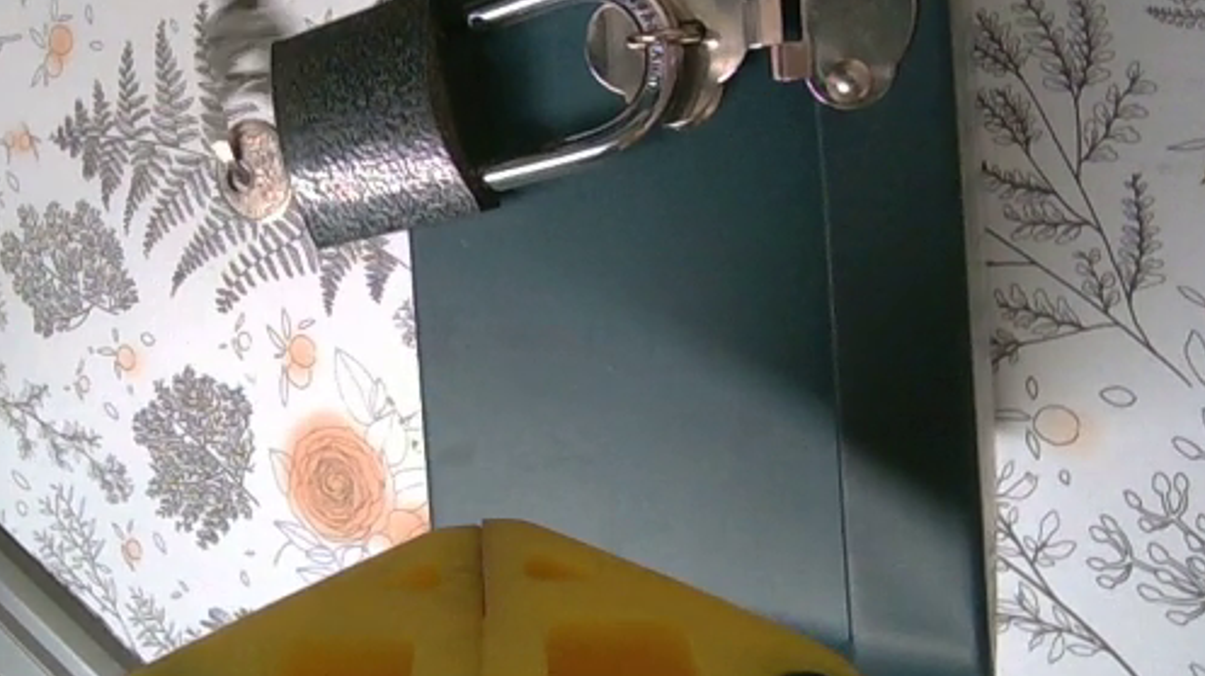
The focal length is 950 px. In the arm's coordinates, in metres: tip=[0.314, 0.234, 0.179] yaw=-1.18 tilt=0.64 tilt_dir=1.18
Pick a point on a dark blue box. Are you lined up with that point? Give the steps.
Dark blue box: pixel (655, 354)
Spot straight below the gripper: (622, 458)
Error right in the image ≈ 0.005 m
Error up in the image ≈ 0.015 m
Image right, in the arm's axes = (cos(yaw), sin(yaw)) = (cos(-1.18), sin(-1.18)) = (0.381, -0.925)
Image up, in the arm's axes = (-sin(yaw), cos(yaw)) = (0.925, 0.381)
Move = error right · image right + error up · image up = 0.005 · (0.381, -0.925) + 0.015 · (0.925, 0.381) = (0.016, 0.001) m
Target = tip + move = (0.314, 0.234) + (0.016, 0.001) = (0.330, 0.235) m
Distance to move = √(0.016² + 0.001²) = 0.016 m
Lined up (within 0.02 m)? 0.016 < 0.02, so yes
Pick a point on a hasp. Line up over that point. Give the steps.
Hasp: pixel (825, 3)
Spot straight below the gripper: (622, 458)
Error right in the image ≈ 0.028 m
Error up in the image ≈ 0.059 m
Image right, in the arm's axes = (cos(yaw), sin(yaw)) = (cos(-1.18), sin(-1.18)) = (0.381, -0.925)
Image up, in the arm's axes = (-sin(yaw), cos(yaw)) = (0.925, 0.381)
Move = error right · image right + error up · image up = 0.028 · (0.381, -0.925) + 0.059 · (0.925, 0.381) = (0.065, -0.003) m
Target = tip + move = (0.314, 0.234) + (0.065, -0.003) = (0.379, 0.231) m
Distance to move = √(0.065² + (-0.003)²) = 0.065 m
Already lined up (within 0.02 m)? 0.065 ≥ 0.02, so no
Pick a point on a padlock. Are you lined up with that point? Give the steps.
Padlock: pixel (377, 149)
Spot straight below the gripper: (622, 458)
Error right in the image ≈ -0.029 m
Error up in the image ≈ 0.043 m
Image right, in the arm's axes = (cos(yaw), sin(yaw)) = (cos(-1.18), sin(-1.18)) = (0.381, -0.925)
Image up, in the arm's axes = (-sin(yaw), cos(yaw)) = (0.925, 0.381)
Move = error right · image right + error up · image up = -0.029 · (0.381, -0.925) + 0.043 · (0.925, 0.381) = (0.029, 0.043) m
Target = tip + move = (0.314, 0.234) + (0.029, 0.043) = (0.343, 0.277) m
Distance to move = √(0.029² + 0.043²) = 0.052 m
Lined up (within 0.02 m)? 0.052 ≥ 0.02, so no
